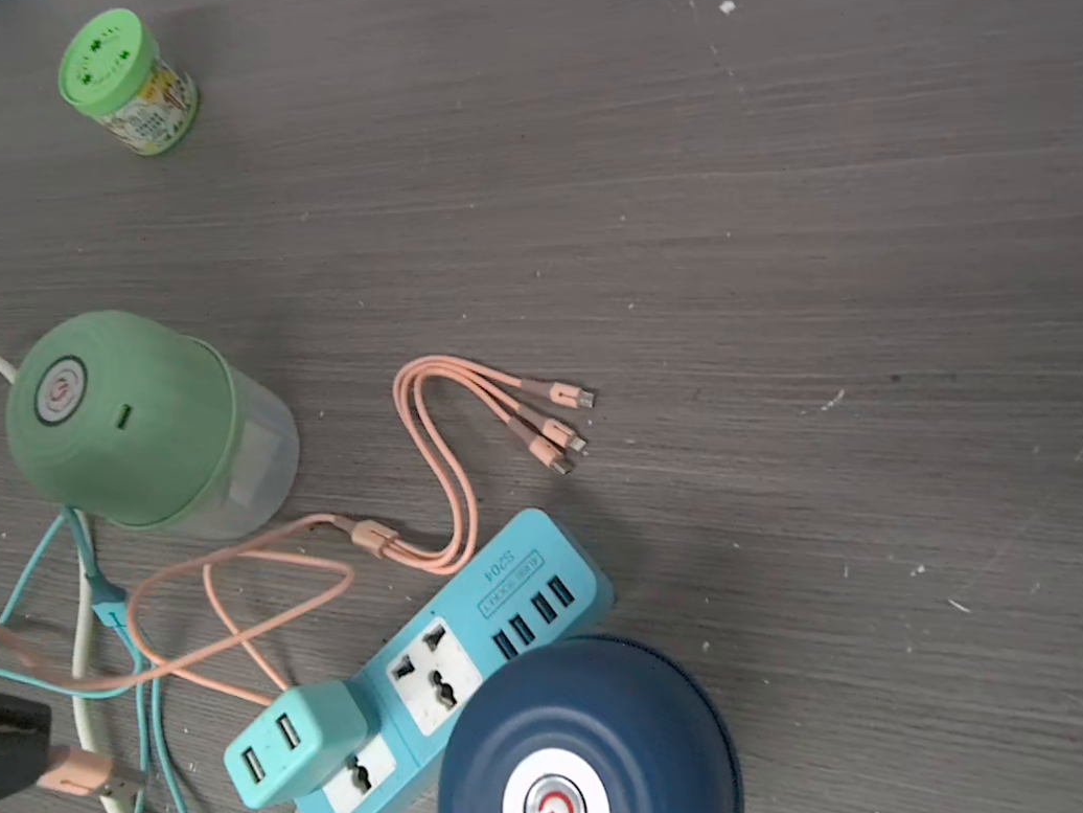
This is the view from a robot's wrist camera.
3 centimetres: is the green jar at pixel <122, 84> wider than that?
yes

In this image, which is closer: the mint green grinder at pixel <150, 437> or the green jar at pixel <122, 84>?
the mint green grinder

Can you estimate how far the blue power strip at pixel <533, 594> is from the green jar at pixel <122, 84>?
40.3 centimetres

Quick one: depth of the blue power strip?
28.9 centimetres

